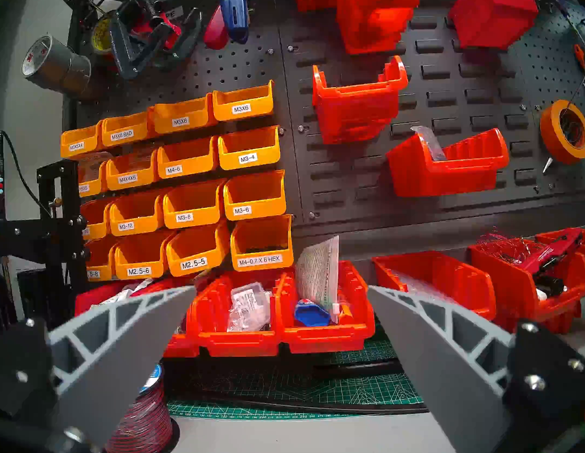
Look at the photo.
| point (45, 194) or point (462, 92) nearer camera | Point (45, 194) |
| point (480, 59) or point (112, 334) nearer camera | Point (112, 334) |
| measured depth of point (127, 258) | 424 mm |
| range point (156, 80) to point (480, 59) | 617 mm |
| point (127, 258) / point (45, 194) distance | 174 mm |
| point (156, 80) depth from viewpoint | 463 mm |
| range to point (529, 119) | 416 mm |
